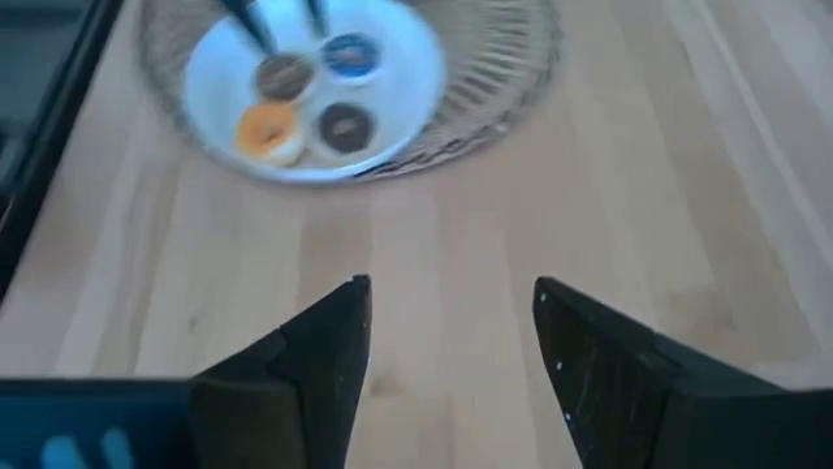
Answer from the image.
**I'd like to know the width of the donut at [270, 137]. I need it in meters. Round it.**
0.05

